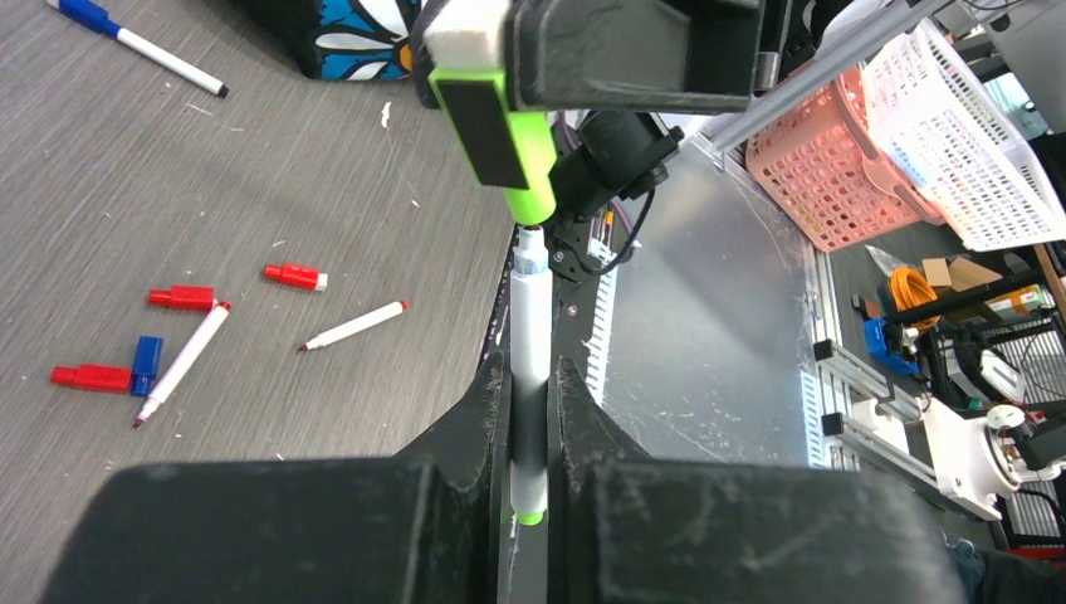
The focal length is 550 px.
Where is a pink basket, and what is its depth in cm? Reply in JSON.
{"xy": [834, 183], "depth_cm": 80.8}
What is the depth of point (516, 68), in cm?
7.8
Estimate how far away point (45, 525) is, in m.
0.267
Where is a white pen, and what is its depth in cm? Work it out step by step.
Location: (375, 317)
Edges: (300, 349), (406, 304)
Span in pixels = √((406 - 300)² + (349 - 304)²) = 115 px
Physical span ≈ 8.4 cm
Depth = focal length · physical span / span in pixels = 550 · 8.4 / 115 = 40.2 cm
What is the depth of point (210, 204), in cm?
37.0
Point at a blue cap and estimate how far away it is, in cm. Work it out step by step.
Location: (150, 346)
Edges: (139, 395), (151, 336)
Span in pixels = √((151 - 139)² + (395 - 336)²) = 60 px
Physical span ≈ 3.4 cm
Depth = focal length · physical span / span in pixels = 550 · 3.4 / 60 = 31.2 cm
